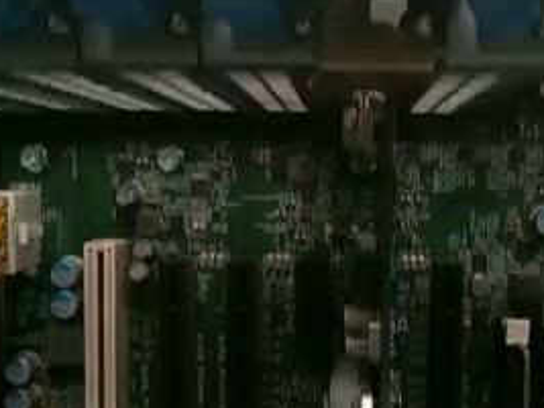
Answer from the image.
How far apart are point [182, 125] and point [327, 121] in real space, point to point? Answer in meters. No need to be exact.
Straight line: 0.04 m.

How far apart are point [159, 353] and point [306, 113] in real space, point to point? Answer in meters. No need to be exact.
Straight line: 0.09 m.

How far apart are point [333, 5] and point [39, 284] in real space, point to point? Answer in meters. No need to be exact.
Straight line: 0.16 m.

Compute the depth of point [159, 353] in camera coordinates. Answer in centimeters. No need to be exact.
25 cm from the camera.

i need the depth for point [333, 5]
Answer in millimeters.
Maybe 135 mm.

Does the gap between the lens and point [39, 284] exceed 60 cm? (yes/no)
no

